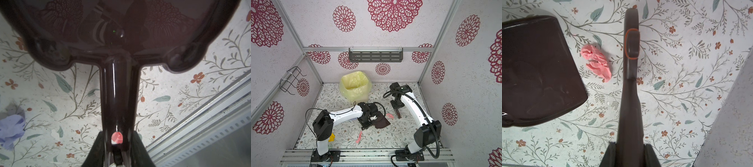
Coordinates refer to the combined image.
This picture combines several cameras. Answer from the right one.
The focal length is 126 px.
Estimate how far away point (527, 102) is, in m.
0.233
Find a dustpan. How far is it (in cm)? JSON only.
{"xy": [526, 72], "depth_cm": 22.3}
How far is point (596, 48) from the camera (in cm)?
25.4
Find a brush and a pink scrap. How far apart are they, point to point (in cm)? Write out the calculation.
Brush: at (631, 87), depth ≈ 13.7 cm
Pink scrap: at (596, 62), depth ≈ 26.0 cm
Difference in the image plane ≈ 8.1 cm
Depth difference = 26.0 − 13.7 = 12.3 cm
Distance = √(difference in the image plane² + depth difference²) = √(8.1² + 12.3²) = 14.7 cm
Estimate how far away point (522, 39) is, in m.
0.213
